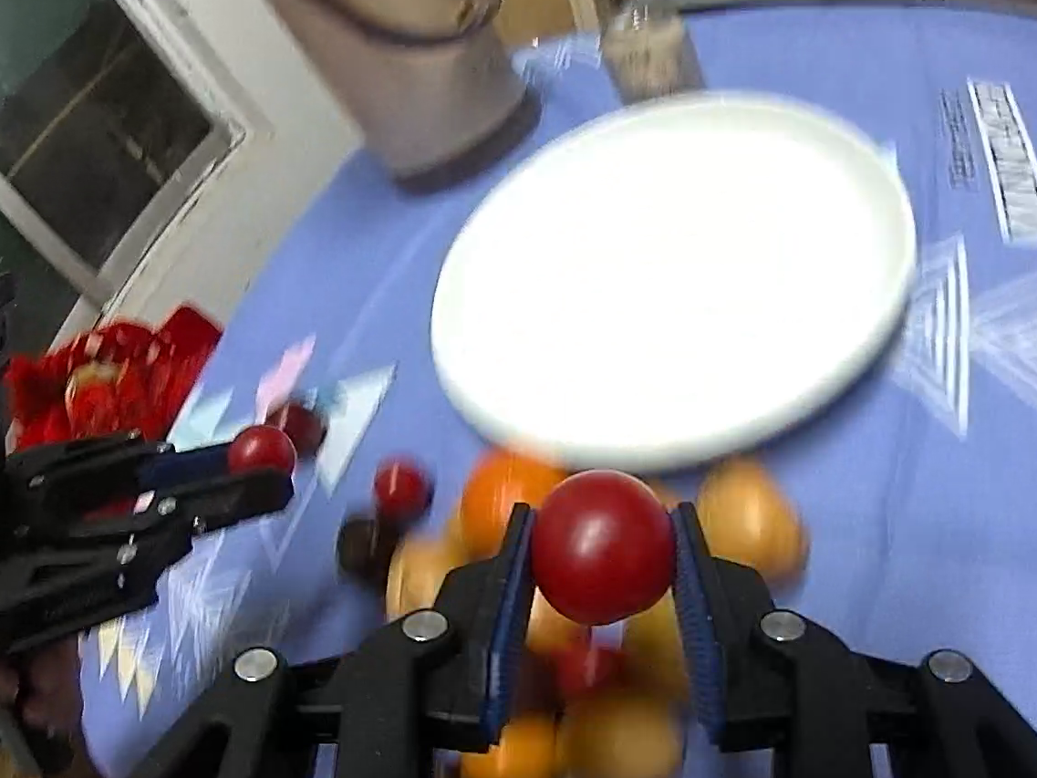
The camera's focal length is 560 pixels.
| far object the red tomato located at <601, 545> vs the white oval plate | The white oval plate. |
| width across the red tomato located at <601, 545> | 2.8 cm. |
